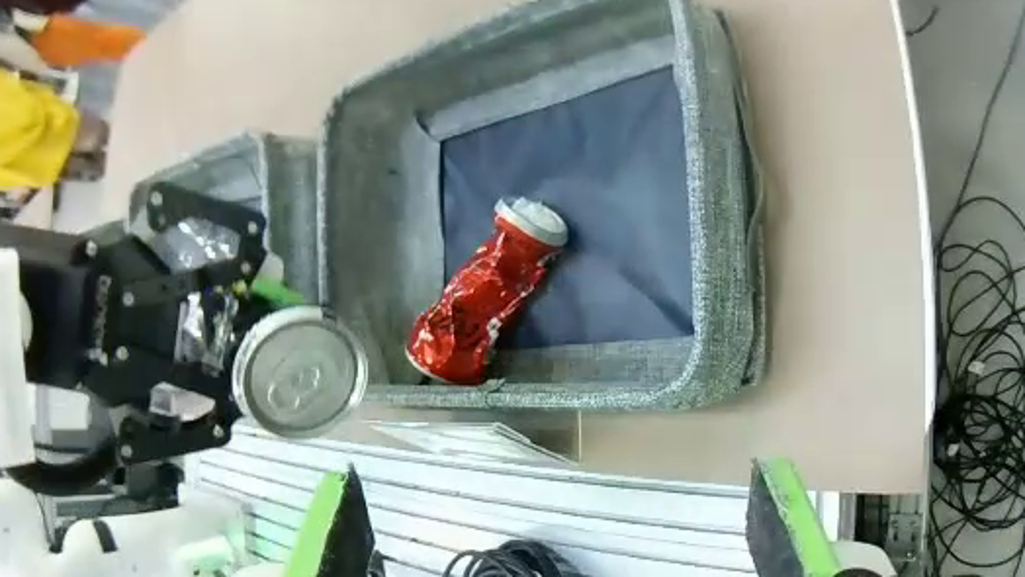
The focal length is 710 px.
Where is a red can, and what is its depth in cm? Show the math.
Pixel: (452, 337)
Edges: (434, 377), (537, 203)
Span in the image = √((537 − 434)² + (377 − 203)²) = 202 px
Real span ≈ 12.6 cm
Distance = focal length × real span / span in the image = 710 × 12.6 / 202 = 44.3 cm
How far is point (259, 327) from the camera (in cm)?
29.2
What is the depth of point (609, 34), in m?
0.42
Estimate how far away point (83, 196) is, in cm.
232.1
